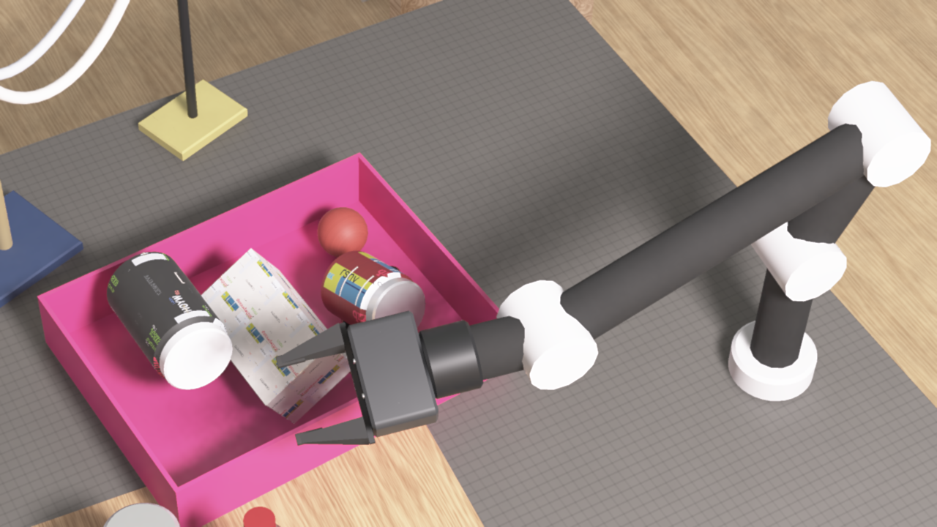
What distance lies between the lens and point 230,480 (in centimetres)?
202.0

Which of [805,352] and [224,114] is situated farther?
[224,114]

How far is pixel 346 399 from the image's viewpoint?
2.154 meters

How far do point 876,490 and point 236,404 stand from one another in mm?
672

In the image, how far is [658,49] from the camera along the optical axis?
151.54 inches

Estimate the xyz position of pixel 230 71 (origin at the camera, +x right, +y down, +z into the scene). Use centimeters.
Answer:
(-43.9, -35.5, 376.7)

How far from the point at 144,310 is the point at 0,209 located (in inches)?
9.84

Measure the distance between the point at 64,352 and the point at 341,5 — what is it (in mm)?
1865

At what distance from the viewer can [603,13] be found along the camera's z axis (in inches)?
154.03

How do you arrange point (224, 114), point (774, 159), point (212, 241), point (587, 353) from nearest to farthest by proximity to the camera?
point (587, 353) < point (212, 241) < point (224, 114) < point (774, 159)

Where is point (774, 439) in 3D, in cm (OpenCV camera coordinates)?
(32.2, 18.5, 214.3)

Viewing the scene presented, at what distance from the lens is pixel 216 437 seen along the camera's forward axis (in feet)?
6.937

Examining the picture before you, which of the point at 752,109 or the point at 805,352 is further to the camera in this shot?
the point at 752,109

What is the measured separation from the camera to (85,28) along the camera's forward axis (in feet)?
12.575

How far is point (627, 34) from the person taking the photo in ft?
12.709

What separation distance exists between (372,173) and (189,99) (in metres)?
0.261

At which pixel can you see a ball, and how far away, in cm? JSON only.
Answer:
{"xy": [342, 231], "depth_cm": 224.7}

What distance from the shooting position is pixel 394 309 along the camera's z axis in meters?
2.132
